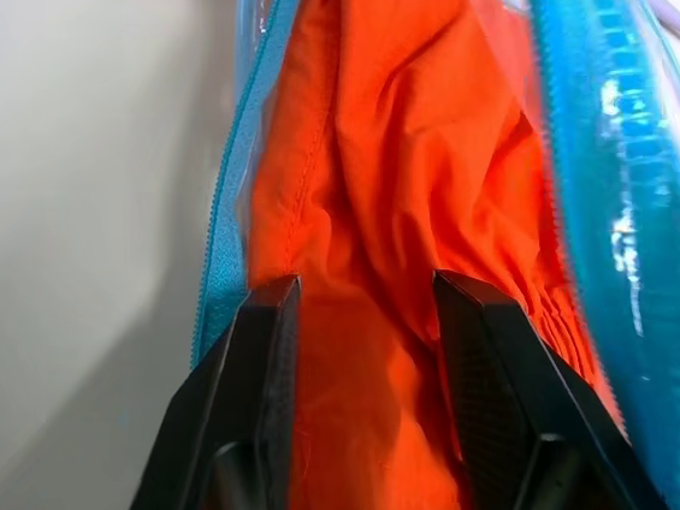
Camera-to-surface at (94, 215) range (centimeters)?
11.7 cm
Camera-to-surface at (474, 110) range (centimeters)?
12.3 cm
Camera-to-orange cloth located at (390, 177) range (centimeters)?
11.2 cm
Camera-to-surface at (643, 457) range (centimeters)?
6.1 cm
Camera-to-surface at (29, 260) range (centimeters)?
10.8 cm
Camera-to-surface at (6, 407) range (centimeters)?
9.6 cm
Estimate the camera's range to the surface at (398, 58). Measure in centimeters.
12.0 cm
